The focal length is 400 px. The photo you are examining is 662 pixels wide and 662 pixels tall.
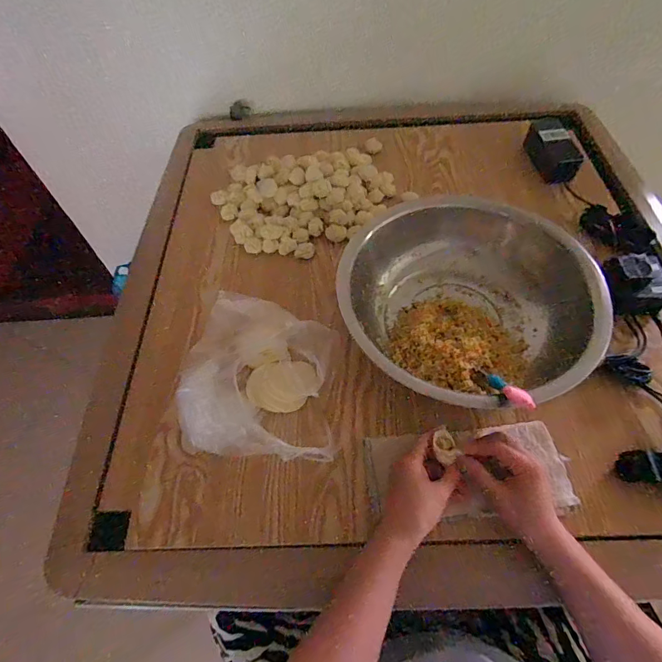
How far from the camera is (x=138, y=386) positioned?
22.23 inches

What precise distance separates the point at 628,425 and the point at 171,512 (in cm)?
57.2

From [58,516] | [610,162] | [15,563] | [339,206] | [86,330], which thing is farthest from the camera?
[610,162]

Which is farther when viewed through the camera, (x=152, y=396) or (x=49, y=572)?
(x=152, y=396)

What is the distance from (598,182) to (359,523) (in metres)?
0.714

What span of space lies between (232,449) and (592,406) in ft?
1.505

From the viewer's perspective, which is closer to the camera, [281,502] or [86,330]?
[281,502]

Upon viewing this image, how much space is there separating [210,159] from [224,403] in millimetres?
606

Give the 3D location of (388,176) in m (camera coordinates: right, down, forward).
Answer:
(0.109, -0.293, 0.769)

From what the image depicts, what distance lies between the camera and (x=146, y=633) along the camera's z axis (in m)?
0.502

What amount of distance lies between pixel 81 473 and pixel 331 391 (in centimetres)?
34.5

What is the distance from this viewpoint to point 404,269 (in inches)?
25.04

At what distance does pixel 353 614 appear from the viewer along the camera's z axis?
39.0 centimetres

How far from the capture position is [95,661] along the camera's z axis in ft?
1.464

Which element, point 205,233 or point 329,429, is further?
point 205,233

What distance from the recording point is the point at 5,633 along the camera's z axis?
14.69 inches

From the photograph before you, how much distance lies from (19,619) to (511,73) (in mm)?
1462

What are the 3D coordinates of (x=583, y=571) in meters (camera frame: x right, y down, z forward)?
(0.246, 0.234, 0.393)

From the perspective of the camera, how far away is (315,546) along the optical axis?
1.466 feet

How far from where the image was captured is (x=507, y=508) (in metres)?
0.431

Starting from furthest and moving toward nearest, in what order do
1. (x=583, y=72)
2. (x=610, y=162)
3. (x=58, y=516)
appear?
(x=583, y=72) → (x=610, y=162) → (x=58, y=516)

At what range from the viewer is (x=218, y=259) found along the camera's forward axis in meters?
0.690

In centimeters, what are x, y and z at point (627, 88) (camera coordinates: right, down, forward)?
(92.8, -75.8, 126.6)
